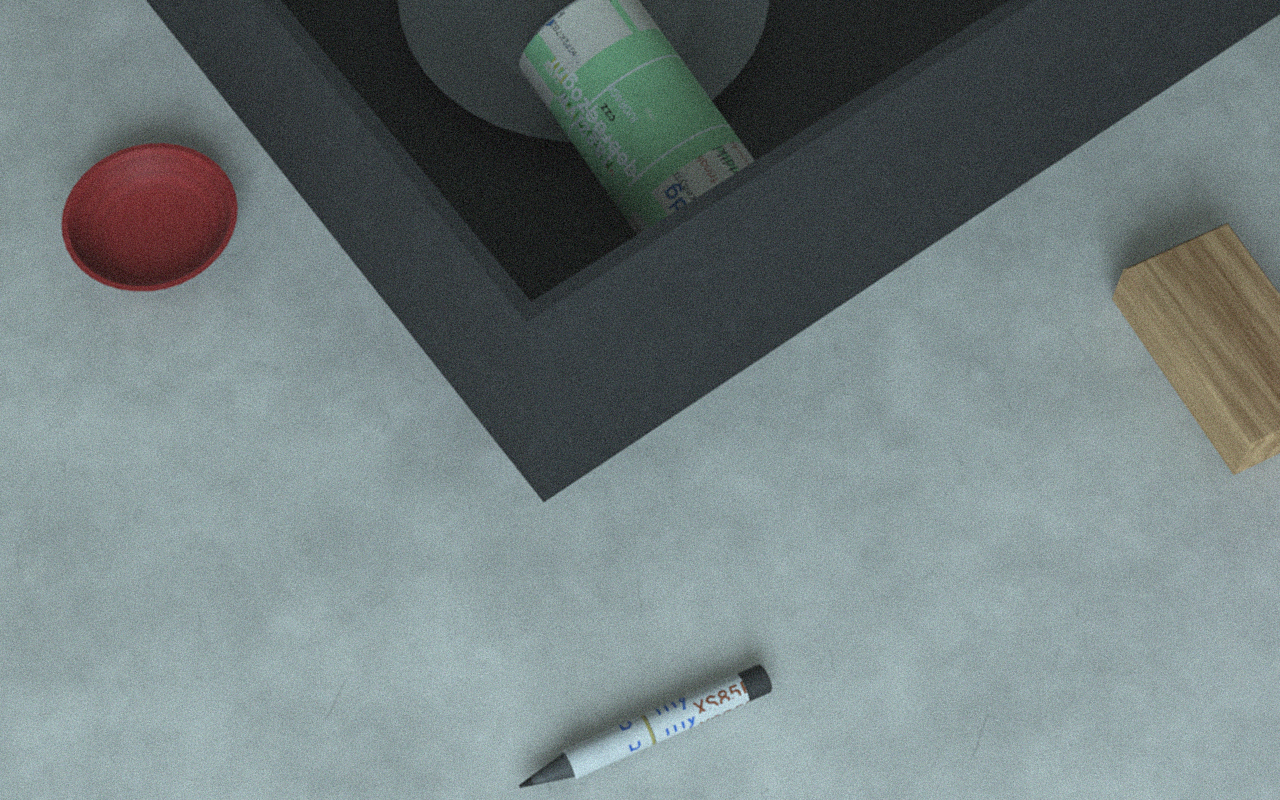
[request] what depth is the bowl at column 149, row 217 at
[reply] The range from the camera to the bowl at column 149, row 217 is 1056 mm.
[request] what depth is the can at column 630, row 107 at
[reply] The range from the camera to the can at column 630, row 107 is 992 mm.
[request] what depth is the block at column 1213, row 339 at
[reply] The range from the camera to the block at column 1213, row 339 is 994 mm.
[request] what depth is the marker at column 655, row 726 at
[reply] The range from the camera to the marker at column 655, row 726 is 925 mm.
